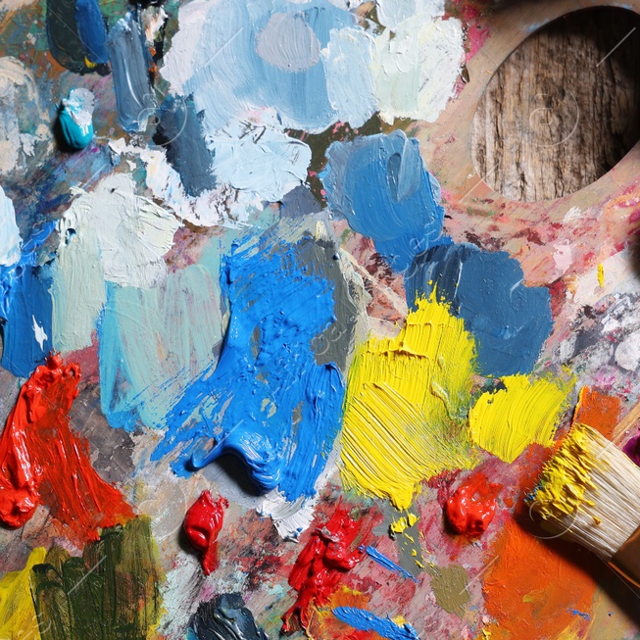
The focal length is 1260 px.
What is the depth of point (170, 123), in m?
0.313
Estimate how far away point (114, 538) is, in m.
0.307
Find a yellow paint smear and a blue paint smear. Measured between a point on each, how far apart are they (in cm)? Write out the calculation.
Yellow paint smear: at (409, 406), depth ≈ 31.0 cm
Blue paint smear: at (268, 374), depth ≈ 30.9 cm
Offset in the image plane ≈ 3.6 cm
Depth offset = 31.0 - 30.9 = 0.1 cm
Total distance = sqrt(offset in the image plane^2 + depth offset^2) = sqrt(3.6^2 + 0.1^2) = 3.6 cm
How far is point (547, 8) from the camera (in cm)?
32.1
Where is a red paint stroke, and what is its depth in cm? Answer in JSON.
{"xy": [51, 462], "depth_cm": 30.7}
